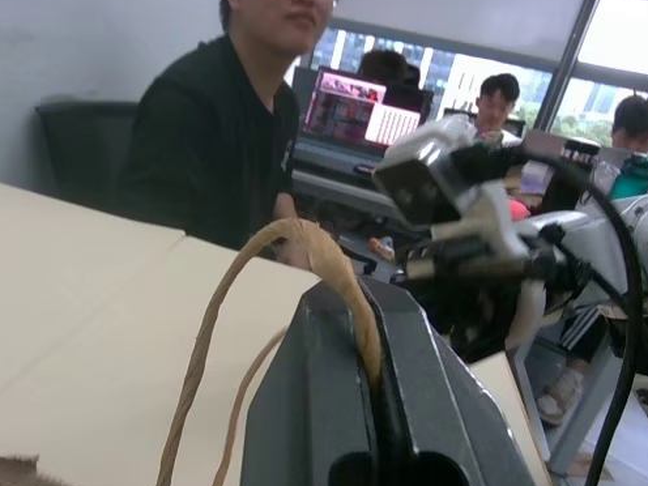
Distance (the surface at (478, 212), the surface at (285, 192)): 32.4 inches
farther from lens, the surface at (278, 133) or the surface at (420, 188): the surface at (278, 133)
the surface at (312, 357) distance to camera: 2.6 inches
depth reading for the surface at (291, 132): 39.5 inches
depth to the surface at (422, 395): 2.5 inches
